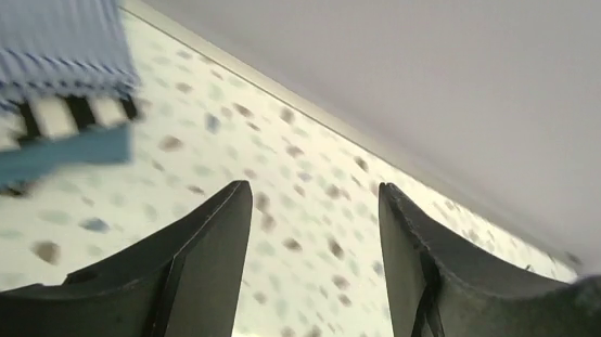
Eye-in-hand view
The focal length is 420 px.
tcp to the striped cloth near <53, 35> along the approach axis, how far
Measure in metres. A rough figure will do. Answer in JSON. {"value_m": 0.18}
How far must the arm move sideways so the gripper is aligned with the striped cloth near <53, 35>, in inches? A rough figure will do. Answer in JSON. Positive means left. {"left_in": 8}
